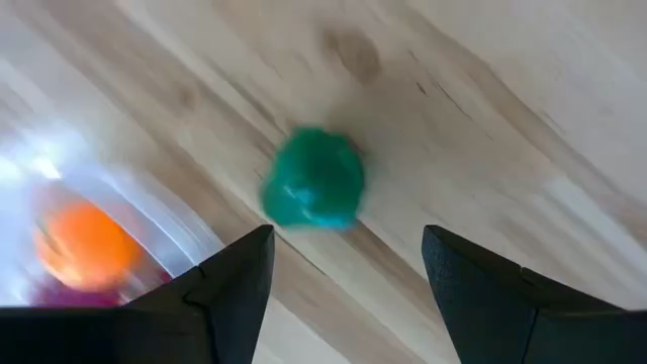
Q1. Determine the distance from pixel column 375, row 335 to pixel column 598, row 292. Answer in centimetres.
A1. 12.9

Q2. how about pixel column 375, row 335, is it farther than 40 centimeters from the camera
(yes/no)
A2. no

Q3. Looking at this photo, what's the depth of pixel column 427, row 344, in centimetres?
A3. 21.2

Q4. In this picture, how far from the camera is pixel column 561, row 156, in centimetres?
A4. 14.9

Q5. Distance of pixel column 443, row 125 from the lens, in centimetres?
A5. 15.5

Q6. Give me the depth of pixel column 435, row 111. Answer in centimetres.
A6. 15.3

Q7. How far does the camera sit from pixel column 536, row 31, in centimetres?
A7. 13.2

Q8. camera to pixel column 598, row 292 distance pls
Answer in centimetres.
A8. 17.3

